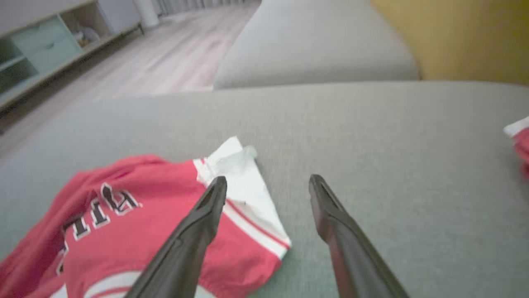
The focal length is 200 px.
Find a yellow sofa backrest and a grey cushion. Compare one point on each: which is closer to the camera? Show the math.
Yellow sofa backrest: at (465, 35), depth ≈ 39.2 cm
Grey cushion: at (309, 42), depth ≈ 56.9 cm
Compare the depths: 39.2 < 56.9
Closer to the camera: yellow sofa backrest
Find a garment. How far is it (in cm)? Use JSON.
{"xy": [83, 253], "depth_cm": 15.0}
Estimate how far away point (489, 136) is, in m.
0.24
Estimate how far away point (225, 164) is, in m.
0.23
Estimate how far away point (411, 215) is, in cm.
19.3
